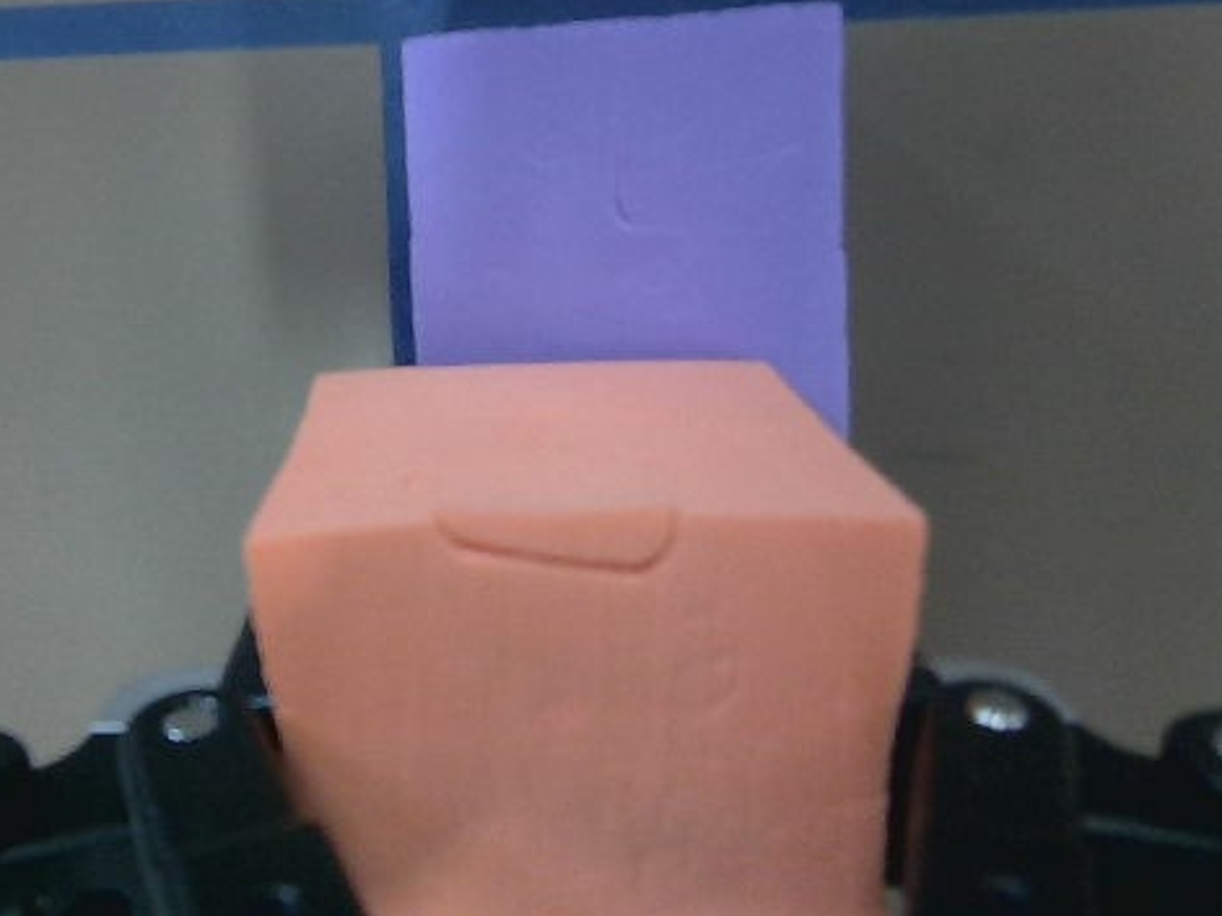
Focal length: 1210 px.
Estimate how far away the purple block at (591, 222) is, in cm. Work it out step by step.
True span ~ 5.9 cm
Edge pixels: (411, 226), (844, 218)
Span in the image = sqrt((844 - 411)**2 + (226 - 218)**2) = 433 px
Distance from the camera = focal length * true span / span in the image = 1210 * 5.9 / 433 = 16.5 cm
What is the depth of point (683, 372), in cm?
15.9
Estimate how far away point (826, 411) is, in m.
0.166
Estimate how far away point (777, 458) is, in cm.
12.5
